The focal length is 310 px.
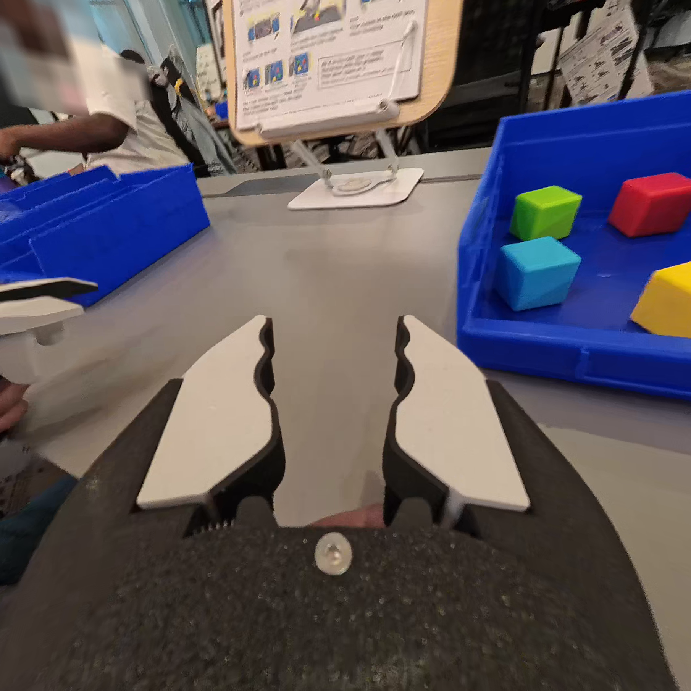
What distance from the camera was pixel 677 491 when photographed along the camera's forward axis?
15.6cm

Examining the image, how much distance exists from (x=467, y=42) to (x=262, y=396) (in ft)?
6.44

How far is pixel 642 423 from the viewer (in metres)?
0.18

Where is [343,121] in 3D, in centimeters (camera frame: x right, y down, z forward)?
(-0.3, -30.0, 40.8)

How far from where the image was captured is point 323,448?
0.21 meters

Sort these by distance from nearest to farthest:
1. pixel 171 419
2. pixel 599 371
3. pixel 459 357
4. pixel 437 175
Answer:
1. pixel 171 419
2. pixel 459 357
3. pixel 599 371
4. pixel 437 175

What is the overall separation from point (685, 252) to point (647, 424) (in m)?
0.20

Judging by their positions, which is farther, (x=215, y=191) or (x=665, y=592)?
(x=215, y=191)

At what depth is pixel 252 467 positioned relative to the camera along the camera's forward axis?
67 millimetres

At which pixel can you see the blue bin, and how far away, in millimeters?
[565,355], 175 millimeters

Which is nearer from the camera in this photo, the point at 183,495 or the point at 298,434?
the point at 183,495

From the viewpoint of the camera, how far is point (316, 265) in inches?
15.35

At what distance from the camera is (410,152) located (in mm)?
2142

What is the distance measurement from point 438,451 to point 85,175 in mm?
1206

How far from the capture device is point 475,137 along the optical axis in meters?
1.63

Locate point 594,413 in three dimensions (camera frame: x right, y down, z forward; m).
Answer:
(0.151, 0.041, 0.192)

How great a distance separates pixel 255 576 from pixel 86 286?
33.1 centimetres

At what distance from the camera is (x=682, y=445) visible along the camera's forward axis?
171 mm
